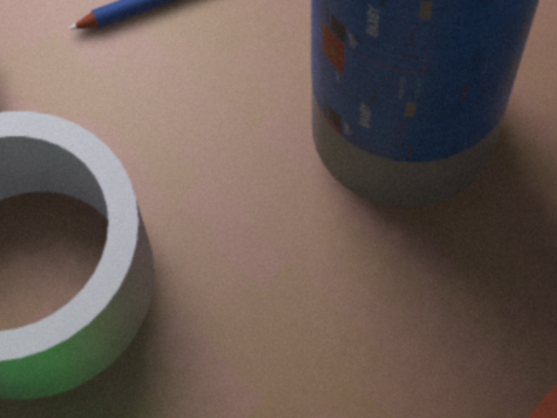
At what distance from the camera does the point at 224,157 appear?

about 47.4 centimetres

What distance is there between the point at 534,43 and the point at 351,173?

about 10.6 centimetres

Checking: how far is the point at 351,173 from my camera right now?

about 45.3 centimetres

